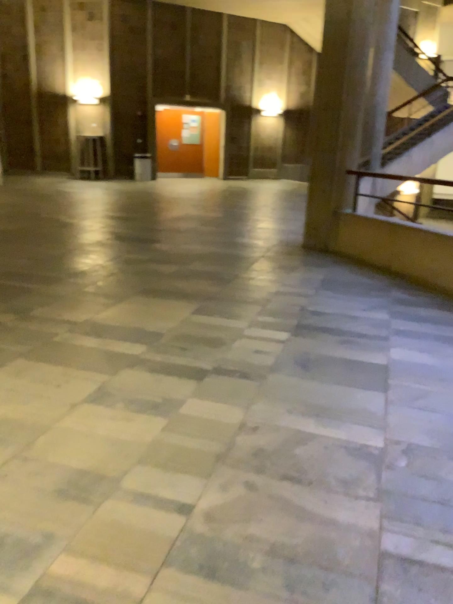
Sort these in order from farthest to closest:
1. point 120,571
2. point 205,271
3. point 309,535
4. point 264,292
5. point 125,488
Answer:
point 205,271
point 264,292
point 125,488
point 309,535
point 120,571

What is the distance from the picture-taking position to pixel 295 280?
4.53 meters

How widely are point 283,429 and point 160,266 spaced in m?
2.85

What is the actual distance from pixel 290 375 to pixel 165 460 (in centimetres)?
97

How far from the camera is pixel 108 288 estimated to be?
4109mm

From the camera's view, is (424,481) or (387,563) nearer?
(387,563)

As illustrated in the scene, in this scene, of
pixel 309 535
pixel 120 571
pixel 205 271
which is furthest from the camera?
pixel 205 271

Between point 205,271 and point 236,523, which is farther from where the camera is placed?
point 205,271

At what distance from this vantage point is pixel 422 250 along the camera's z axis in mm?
4449

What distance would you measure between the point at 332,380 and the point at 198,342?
0.87 meters

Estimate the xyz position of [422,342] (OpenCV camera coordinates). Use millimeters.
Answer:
(1244, 296, 3205)

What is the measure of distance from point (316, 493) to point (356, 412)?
64 cm

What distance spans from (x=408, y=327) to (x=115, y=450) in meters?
2.25

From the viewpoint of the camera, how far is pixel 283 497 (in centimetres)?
177

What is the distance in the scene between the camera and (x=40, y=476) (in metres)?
1.85

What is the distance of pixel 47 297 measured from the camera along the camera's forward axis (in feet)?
12.7

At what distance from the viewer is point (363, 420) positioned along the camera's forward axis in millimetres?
2291

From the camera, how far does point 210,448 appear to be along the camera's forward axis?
2041mm

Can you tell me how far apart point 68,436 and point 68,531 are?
55 cm

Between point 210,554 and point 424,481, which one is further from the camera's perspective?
point 424,481

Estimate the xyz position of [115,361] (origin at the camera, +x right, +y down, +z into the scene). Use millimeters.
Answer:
(-610, 364, 2812)

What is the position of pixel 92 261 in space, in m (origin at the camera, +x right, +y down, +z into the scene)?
(-1.28, -0.32, 4.86)

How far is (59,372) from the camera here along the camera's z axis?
2.65 metres
